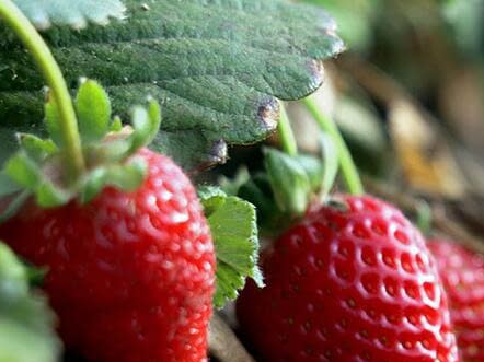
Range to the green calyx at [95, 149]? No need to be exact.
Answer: That's 29 centimetres.
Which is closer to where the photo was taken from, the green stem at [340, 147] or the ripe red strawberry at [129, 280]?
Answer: The ripe red strawberry, by the look of it.
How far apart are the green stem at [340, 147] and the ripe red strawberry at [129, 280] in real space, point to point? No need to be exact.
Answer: About 10 centimetres, straight-line.
